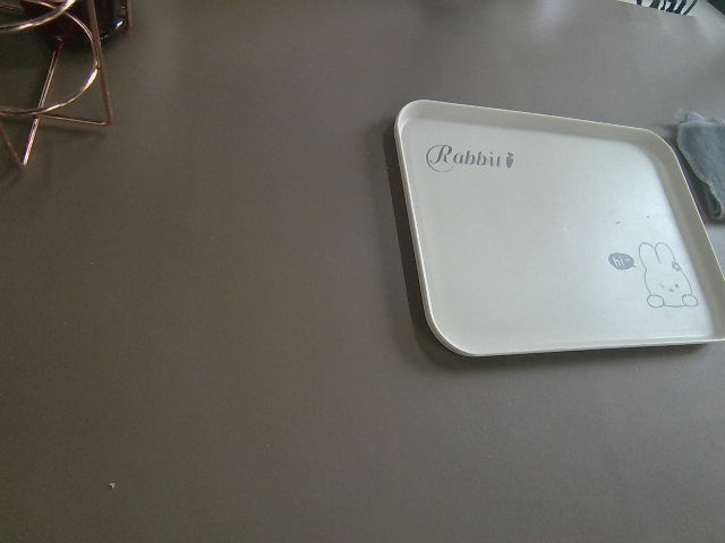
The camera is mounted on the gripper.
When the surface at (97,428) and the surface at (35,70) are compared by camera distance, the farther is the surface at (35,70).
Of the surface at (555,138) and the surface at (105,440), the one nearer the lens is the surface at (105,440).
In this image, the depth of the surface at (169,135) is roughly 370 mm.
The surface at (97,428) lies at a distance from the surface at (555,138) of about 441 mm.
From the look of it, the surface at (189,269) is 338 mm from the camera.
Looking through the camera, the surface at (6,111) is about 330 mm away.
